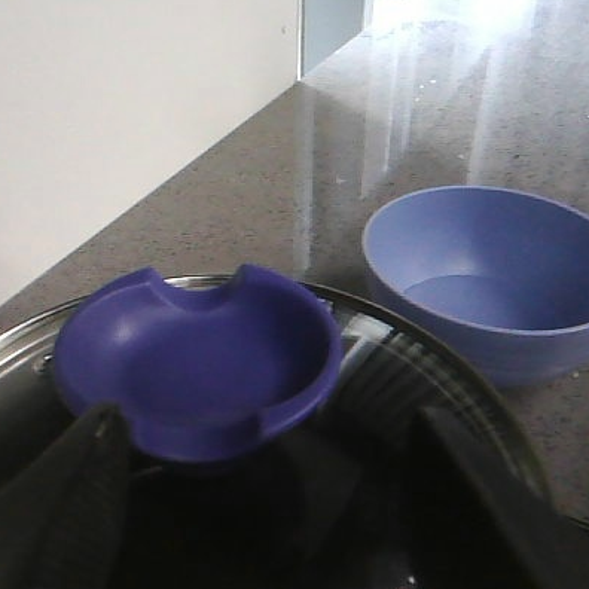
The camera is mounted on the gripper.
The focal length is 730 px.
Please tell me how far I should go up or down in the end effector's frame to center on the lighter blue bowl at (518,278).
115 millimeters down

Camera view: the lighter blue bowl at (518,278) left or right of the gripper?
right

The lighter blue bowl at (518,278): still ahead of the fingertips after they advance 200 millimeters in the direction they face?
yep

